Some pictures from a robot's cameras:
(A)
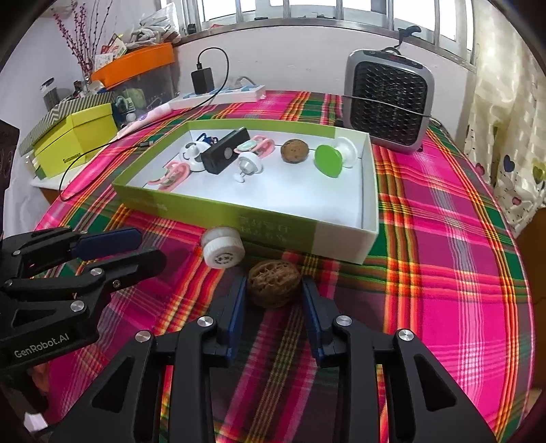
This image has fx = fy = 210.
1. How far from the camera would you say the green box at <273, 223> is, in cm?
13.0
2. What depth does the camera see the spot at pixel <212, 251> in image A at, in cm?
12.3
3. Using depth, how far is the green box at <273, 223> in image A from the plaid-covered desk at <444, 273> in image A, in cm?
14.1
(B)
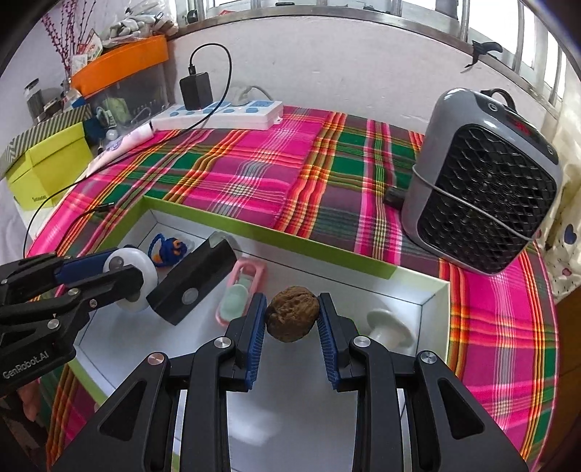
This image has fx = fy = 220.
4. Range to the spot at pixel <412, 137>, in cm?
29.9
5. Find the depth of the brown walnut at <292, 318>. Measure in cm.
10.0
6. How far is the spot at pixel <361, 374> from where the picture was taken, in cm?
6.6
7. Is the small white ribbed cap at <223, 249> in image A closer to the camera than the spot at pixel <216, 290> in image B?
yes
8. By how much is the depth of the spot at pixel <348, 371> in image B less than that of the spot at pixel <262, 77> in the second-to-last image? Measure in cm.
42.1
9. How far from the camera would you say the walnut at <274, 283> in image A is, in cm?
10.6
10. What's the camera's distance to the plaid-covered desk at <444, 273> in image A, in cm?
12.2
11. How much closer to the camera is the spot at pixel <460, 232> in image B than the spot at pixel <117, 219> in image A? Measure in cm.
6.1
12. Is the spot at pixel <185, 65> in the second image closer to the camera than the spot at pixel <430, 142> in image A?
no
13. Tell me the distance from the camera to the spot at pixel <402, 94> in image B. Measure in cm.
31.8
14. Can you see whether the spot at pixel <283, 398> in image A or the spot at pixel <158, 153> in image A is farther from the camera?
spot at pixel <158, 153> in image A
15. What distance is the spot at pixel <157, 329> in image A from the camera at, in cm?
11.3
